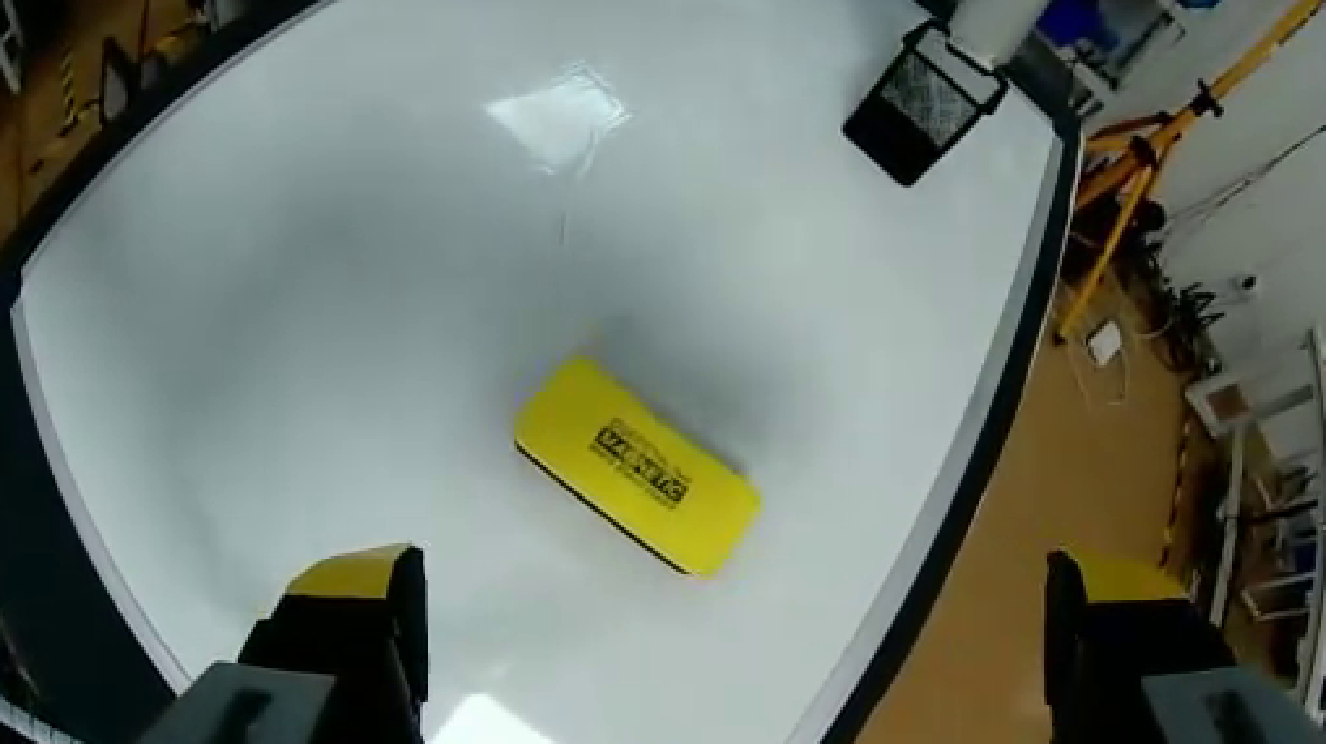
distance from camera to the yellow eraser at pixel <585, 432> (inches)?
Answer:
8.9 inches
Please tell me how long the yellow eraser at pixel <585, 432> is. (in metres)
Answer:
0.108 metres
